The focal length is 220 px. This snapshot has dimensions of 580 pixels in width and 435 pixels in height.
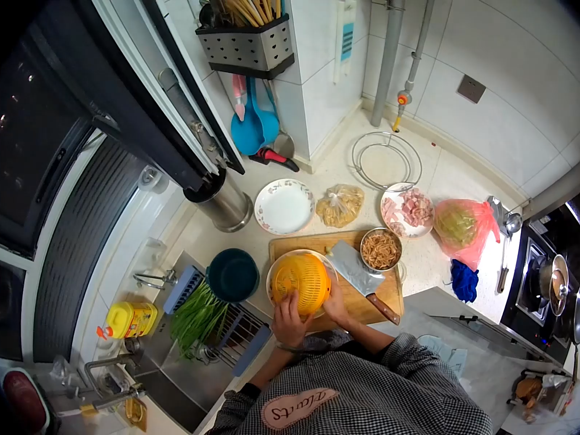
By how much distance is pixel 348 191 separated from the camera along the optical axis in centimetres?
71.3

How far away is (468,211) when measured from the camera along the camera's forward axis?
20.20 inches

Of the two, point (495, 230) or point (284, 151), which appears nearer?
point (495, 230)

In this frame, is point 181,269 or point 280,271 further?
point 181,269

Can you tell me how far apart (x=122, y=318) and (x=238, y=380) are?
0.428 meters

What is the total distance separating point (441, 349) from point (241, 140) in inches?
68.96

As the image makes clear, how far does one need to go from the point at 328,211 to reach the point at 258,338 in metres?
0.465

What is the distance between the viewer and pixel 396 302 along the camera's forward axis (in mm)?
572

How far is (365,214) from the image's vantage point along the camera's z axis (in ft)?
2.319

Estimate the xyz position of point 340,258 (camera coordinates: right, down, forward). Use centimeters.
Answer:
(15.2, 12.2, 65.6)

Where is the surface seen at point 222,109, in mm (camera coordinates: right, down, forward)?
(-238, -378, 687)

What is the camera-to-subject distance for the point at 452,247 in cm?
57.7

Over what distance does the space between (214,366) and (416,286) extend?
0.872 meters

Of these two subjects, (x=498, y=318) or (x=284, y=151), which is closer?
(x=498, y=318)

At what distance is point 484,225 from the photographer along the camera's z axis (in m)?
0.483

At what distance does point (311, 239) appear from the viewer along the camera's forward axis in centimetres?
68.4

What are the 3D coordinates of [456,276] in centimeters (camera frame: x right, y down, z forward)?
(54.4, 18.7, 56.3)

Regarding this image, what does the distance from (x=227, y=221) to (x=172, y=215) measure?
216 mm

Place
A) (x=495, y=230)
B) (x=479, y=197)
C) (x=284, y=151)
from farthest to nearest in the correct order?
1. (x=284, y=151)
2. (x=479, y=197)
3. (x=495, y=230)

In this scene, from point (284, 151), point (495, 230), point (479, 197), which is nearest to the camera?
point (495, 230)

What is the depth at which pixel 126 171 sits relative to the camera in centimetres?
60.6

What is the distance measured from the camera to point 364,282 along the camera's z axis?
61.2 cm

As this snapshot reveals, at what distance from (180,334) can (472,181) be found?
4.343 feet
